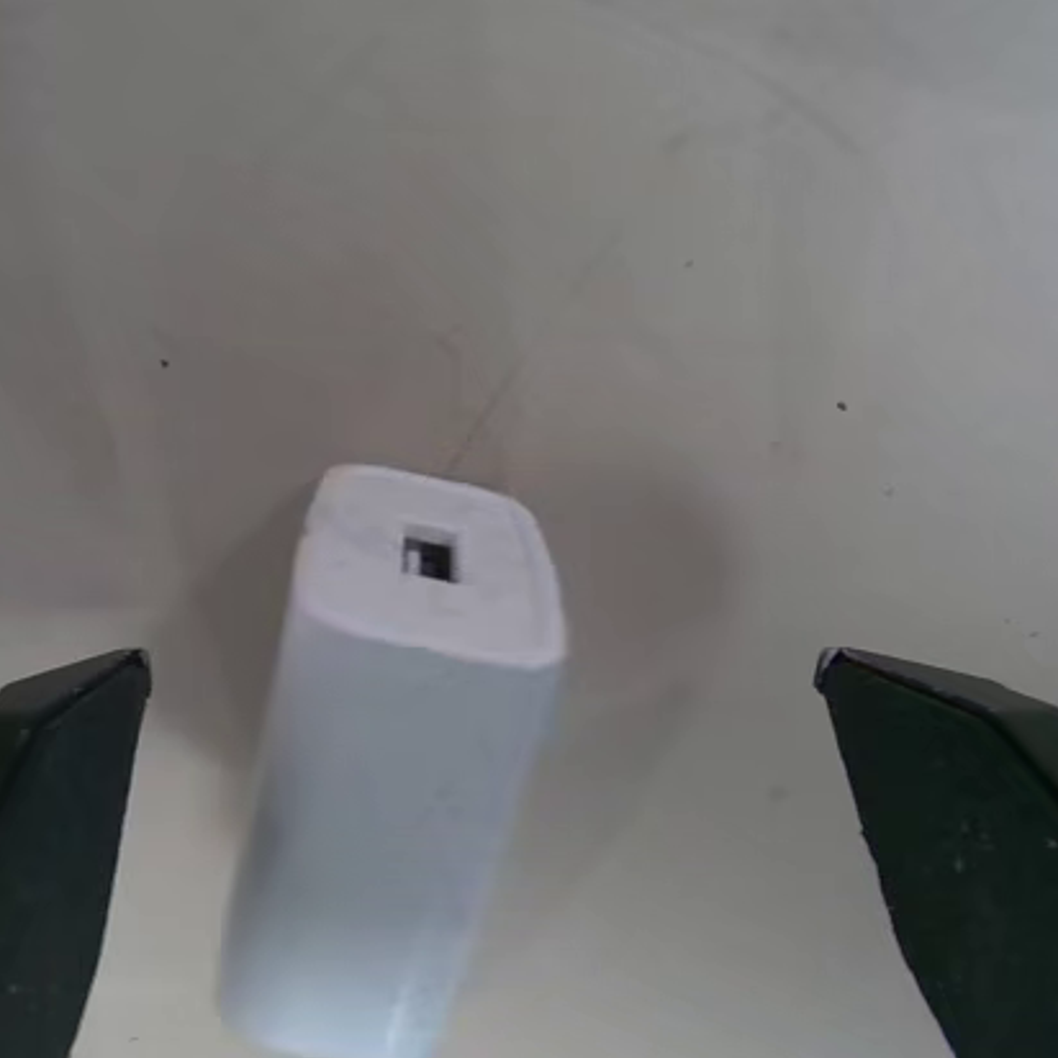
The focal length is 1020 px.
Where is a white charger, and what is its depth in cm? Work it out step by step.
Location: (422, 656)
Edges: (263, 746), (520, 796)
Span in pixels = sqrt((520 - 263)^2 + (796 - 746)^2) = 262 px
True span: about 2.2 cm
Depth = focal length * true span / span in pixels = 1020 * 2.2 / 262 = 8.6 cm
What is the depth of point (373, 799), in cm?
8.6
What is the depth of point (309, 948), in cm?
9.3
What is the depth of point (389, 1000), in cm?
9.5
